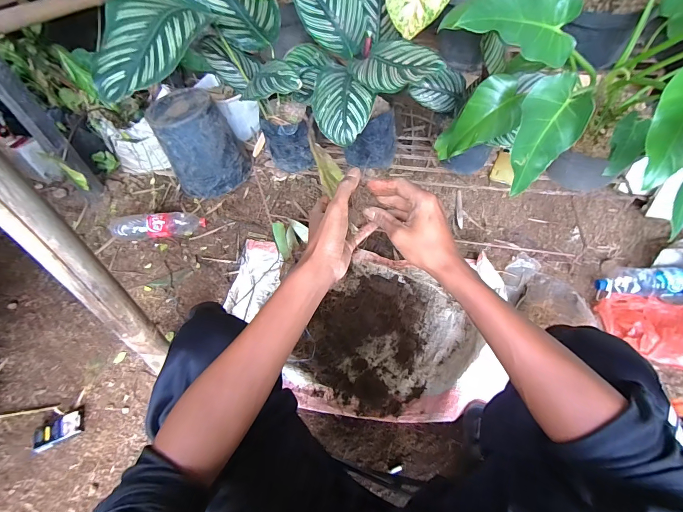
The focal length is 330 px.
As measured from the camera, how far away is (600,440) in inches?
10.66

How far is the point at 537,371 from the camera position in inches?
11.96

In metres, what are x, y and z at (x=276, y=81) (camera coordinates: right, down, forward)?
(-0.141, -0.375, 0.711)

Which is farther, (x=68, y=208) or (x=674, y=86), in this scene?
(x=68, y=208)

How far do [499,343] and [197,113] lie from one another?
123.8 centimetres

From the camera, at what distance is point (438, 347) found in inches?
35.33

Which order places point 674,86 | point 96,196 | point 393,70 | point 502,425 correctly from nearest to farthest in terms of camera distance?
point 502,425 → point 674,86 → point 393,70 → point 96,196

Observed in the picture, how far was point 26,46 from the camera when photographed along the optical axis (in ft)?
4.63

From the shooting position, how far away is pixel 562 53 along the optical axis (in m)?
0.52

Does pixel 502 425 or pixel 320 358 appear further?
pixel 320 358

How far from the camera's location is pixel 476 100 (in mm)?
658

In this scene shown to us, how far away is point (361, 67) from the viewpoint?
0.68 m

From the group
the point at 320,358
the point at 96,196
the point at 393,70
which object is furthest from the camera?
the point at 96,196

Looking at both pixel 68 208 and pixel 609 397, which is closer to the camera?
pixel 609 397

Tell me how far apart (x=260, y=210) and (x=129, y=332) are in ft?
2.37

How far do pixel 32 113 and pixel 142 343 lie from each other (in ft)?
3.18

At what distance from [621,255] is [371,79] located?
1.00 meters

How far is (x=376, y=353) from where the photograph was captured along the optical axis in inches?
35.05

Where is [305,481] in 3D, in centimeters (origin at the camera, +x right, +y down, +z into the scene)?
(-4.6, 29.1, 42.6)

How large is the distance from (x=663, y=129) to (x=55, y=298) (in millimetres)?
1558

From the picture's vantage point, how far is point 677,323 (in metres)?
0.89

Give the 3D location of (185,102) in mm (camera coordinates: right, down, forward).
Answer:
(-586, -579, 1245)

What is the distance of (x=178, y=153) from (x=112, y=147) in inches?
14.53
